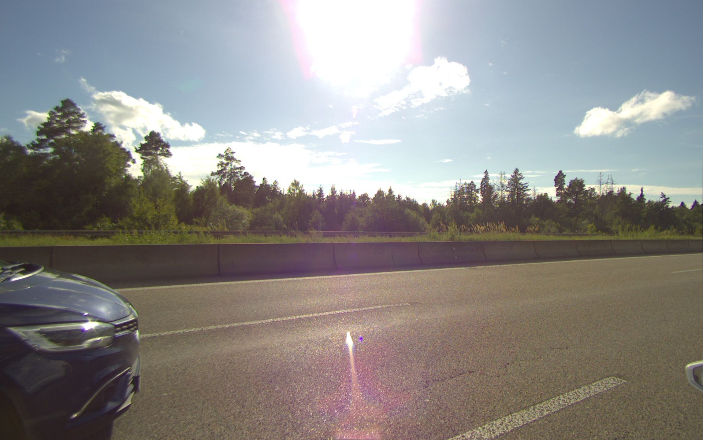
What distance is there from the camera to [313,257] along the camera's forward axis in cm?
1113

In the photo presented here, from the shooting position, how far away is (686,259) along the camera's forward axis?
54.0 feet

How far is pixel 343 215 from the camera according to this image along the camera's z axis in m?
68.9

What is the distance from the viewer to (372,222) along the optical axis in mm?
77075

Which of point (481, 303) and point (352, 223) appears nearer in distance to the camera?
point (481, 303)

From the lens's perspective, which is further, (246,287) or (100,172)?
(100,172)

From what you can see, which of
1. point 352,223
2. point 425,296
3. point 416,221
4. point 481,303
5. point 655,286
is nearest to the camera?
point 481,303

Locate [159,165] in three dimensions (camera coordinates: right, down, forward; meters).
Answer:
(-31.14, -8.79, 57.66)

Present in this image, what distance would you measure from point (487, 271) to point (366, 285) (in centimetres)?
460

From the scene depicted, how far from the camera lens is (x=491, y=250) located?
15.4 m

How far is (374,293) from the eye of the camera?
7368 mm

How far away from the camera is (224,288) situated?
7.50 metres

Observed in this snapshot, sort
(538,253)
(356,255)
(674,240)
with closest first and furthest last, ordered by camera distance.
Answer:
1. (356,255)
2. (538,253)
3. (674,240)

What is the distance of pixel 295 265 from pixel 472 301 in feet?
18.2

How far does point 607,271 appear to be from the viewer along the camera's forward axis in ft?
38.0

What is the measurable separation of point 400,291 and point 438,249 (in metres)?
6.59

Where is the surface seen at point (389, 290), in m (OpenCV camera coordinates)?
(0.73, 1.37, 7.57)

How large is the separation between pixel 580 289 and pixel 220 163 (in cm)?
7615

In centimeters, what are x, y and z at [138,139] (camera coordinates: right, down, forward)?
(-4143, -1532, 6919)

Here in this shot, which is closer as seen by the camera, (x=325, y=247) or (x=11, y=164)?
(x=325, y=247)

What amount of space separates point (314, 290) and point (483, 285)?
159 inches

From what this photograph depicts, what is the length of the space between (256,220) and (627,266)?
52708mm

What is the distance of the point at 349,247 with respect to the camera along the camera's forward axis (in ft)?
38.9
